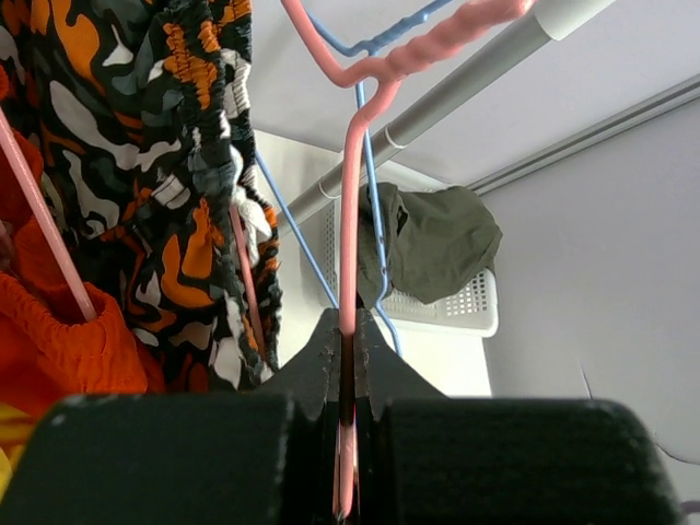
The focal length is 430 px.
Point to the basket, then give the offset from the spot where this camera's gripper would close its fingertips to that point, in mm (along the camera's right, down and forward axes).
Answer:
(459, 312), offset (208, 85, 632)

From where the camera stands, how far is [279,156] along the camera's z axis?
0.676 metres

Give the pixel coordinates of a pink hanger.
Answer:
(352, 219)

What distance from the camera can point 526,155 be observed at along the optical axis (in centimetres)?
86.8

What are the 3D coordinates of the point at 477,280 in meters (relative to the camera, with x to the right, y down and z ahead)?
(0.240, 0.045, 0.787)

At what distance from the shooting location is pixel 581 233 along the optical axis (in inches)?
31.72

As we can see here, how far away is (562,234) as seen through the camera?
32.79 inches

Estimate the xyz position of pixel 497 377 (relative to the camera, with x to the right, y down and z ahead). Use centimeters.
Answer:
(32.4, 26.4, 91.5)

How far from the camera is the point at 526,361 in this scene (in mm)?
868

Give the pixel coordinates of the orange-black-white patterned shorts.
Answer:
(143,164)

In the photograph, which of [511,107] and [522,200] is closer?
[511,107]

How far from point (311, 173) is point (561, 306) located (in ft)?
1.790

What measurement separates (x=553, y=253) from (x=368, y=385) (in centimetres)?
86.5

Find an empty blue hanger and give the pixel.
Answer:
[377, 197]

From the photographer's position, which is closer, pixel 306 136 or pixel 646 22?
pixel 646 22

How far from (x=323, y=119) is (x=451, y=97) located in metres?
0.432

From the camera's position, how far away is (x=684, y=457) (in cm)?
65.6

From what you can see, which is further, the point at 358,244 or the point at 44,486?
the point at 358,244

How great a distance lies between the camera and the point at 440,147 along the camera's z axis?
2.605 ft

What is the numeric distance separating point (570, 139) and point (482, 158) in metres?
0.162

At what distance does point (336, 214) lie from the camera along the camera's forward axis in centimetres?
58.9
